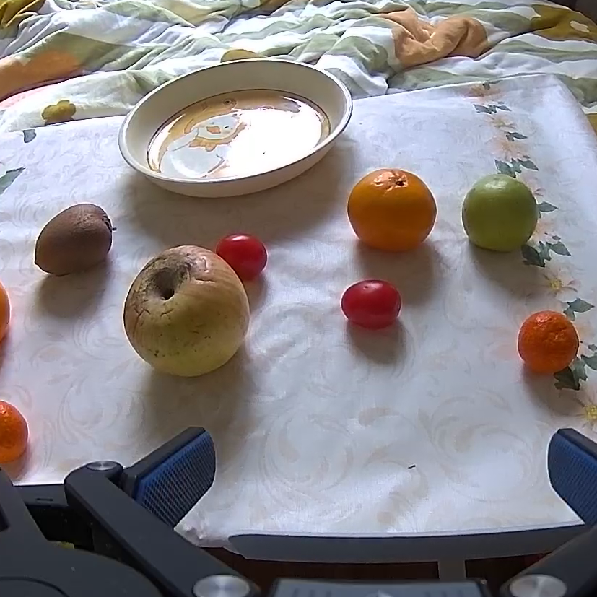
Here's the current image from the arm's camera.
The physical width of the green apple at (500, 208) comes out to 5.0 cm.
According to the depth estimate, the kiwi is 32.2 cm from the camera.
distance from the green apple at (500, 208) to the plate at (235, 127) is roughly 24.8 cm
